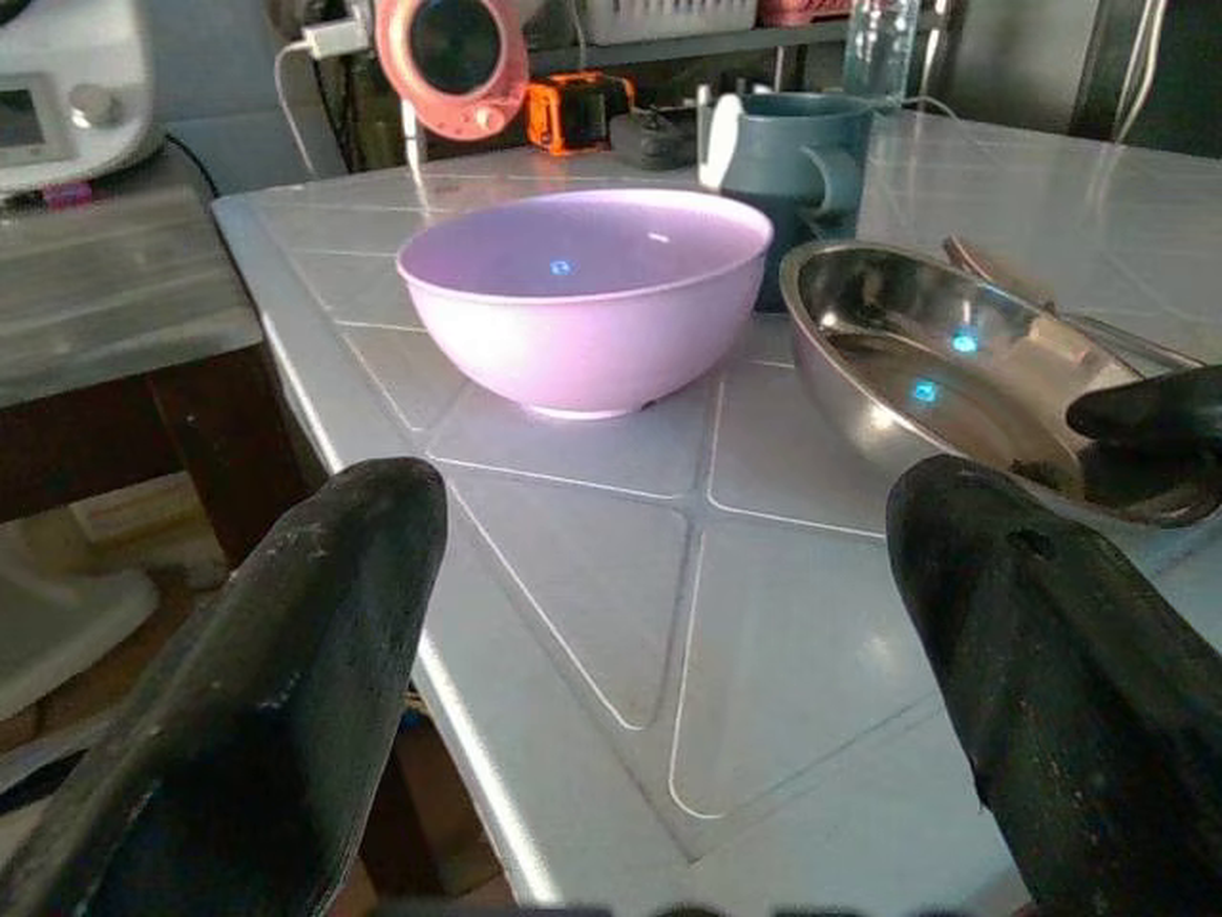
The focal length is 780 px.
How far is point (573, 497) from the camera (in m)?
0.26
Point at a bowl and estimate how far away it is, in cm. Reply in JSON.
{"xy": [583, 304], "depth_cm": 23.3}
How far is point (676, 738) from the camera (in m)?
0.17
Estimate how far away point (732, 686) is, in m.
0.19
